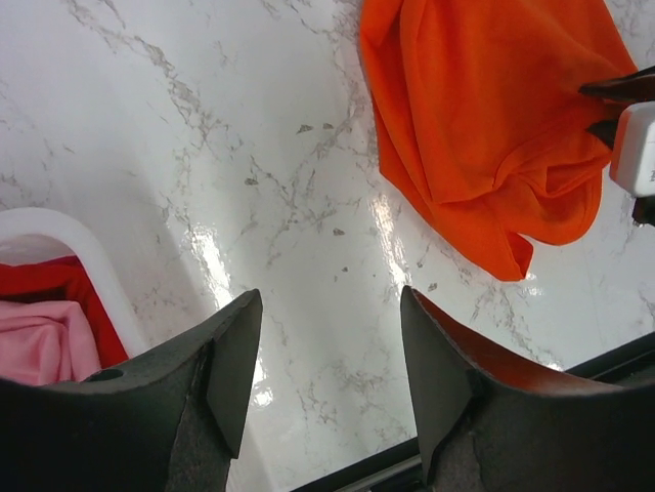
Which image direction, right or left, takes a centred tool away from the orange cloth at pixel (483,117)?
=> left
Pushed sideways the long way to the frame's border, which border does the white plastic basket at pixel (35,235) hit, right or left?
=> right
